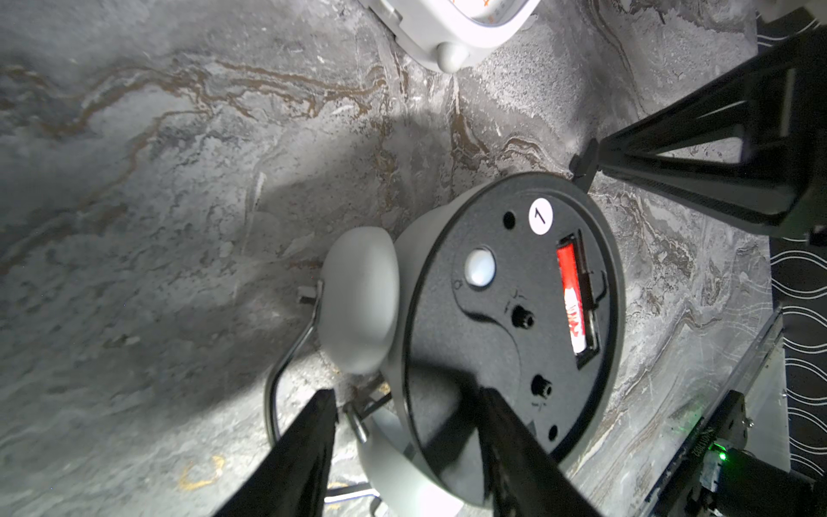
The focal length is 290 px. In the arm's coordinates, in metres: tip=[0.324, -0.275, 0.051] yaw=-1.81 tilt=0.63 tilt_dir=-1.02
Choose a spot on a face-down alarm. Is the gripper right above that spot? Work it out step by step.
Face-down alarm: at (492, 313)
Where the gripper would land: (407, 408)
Error right in the picture ≈ 0.026 m
Error up in the picture ≈ 0.029 m
Picture right, in the arm's axes = (cos(yaw), sin(yaw)) = (cos(-1.81), sin(-1.81)) = (-0.237, -0.972)
Picture up, in the arm's axes = (-sin(yaw), cos(yaw)) = (0.972, -0.237)
Move = error right × picture right + error up × picture up = 0.026 × (-0.237, -0.972) + 0.029 × (0.972, -0.237) = (0.022, -0.032) m
New position = tip + move = (0.324, -0.275) + (0.022, -0.032) = (0.346, -0.307) m
Distance to move = √(0.022² + (-0.032)²) = 0.039 m
Lined up (within 0.02 m)? 0.039 ≥ 0.02, so no
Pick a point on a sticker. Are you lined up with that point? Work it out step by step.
Sticker: at (541, 216)
Where the gripper would land: (407, 408)
Error right in the picture ≈ 0.050 m
Error up in the picture ≈ 0.060 m
Picture right, in the arm's axes = (cos(yaw), sin(yaw)) = (cos(-1.81), sin(-1.81)) = (-0.237, -0.972)
Picture up, in the arm's axes = (-sin(yaw), cos(yaw)) = (0.972, -0.237)
Move = error right × picture right + error up × picture up = 0.050 × (-0.237, -0.972) + 0.060 × (0.972, -0.237) = (0.046, -0.063) m
New position = tip + move = (0.324, -0.275) + (0.046, -0.063) = (0.370, -0.338) m
Distance to move = √(0.046² + (-0.063)²) = 0.078 m
Lined up (within 0.02 m)? 0.078 ≥ 0.02, so no
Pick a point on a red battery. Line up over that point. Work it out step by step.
Red battery: at (573, 300)
Where the gripper would land: (407, 408)
Error right in the picture ≈ 0.070 m
Error up in the picture ≈ 0.027 m
Picture right, in the arm's axes = (cos(yaw), sin(yaw)) = (cos(-1.81), sin(-1.81)) = (-0.237, -0.972)
Picture up, in the arm's axes = (-sin(yaw), cos(yaw)) = (0.972, -0.237)
Move = error right × picture right + error up × picture up = 0.070 × (-0.237, -0.972) + 0.027 × (0.972, -0.237) = (0.010, -0.074) m
New position = tip + move = (0.324, -0.275) + (0.010, -0.074) = (0.334, -0.349) m
Distance to move = √(0.010² + (-0.074)²) = 0.075 m
Lined up before moving (within 0.02 m)? 0.075 ≥ 0.02, so no
